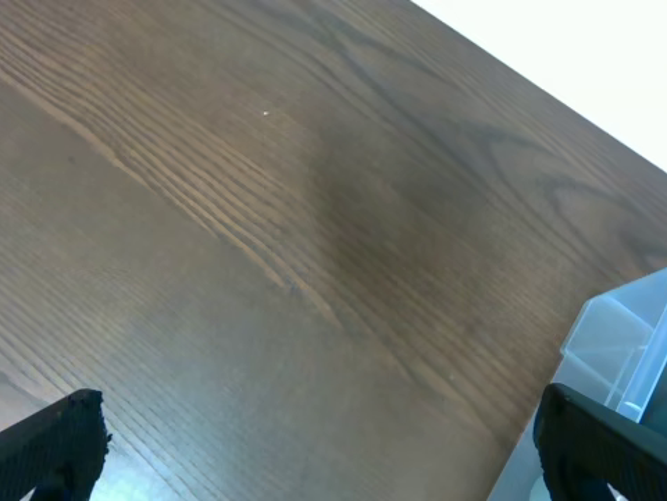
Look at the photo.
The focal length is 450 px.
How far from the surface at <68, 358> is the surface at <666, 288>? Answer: 0.461 m
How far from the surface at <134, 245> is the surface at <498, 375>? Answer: 0.346 m
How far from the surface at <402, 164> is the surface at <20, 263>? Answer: 0.359 m
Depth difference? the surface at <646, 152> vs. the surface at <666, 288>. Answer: 0.169 m
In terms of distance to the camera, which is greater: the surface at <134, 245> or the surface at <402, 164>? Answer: the surface at <402, 164>
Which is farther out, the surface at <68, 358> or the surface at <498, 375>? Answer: the surface at <498, 375>
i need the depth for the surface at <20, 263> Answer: 0.365 m
